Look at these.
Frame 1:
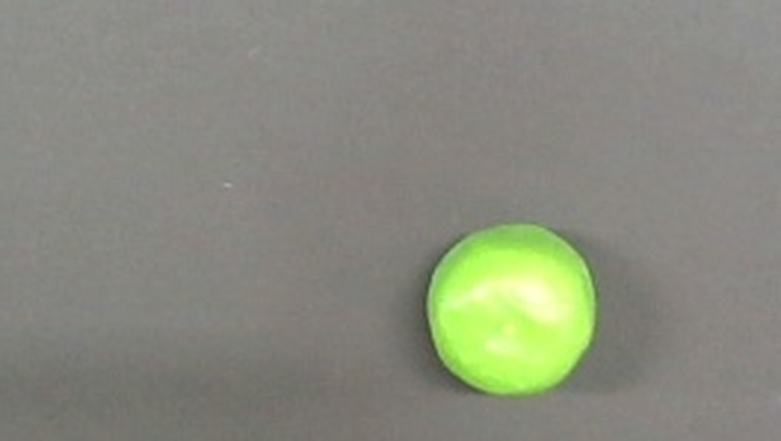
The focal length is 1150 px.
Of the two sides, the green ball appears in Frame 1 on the right.
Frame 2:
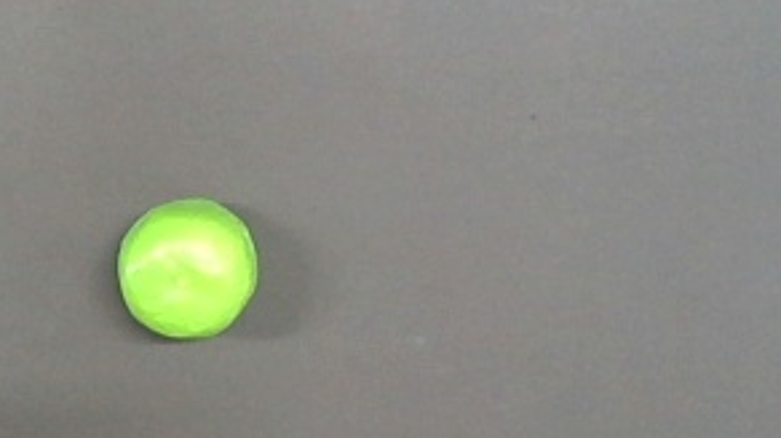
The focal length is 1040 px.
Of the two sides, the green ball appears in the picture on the left.
